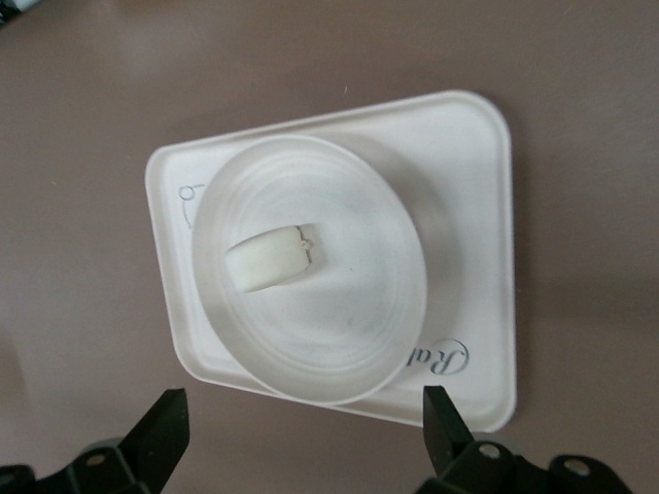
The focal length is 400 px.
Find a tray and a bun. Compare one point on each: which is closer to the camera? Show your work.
Tray: at (463, 164), depth ~ 23.8 cm
Bun: at (270, 259), depth ~ 29.3 cm
Depths: 23.8 < 29.3
Answer: tray
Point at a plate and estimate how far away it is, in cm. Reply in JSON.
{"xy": [351, 340], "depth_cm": 30.1}
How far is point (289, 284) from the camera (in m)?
0.317
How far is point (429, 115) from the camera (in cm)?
24.2
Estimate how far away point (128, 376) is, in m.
0.460
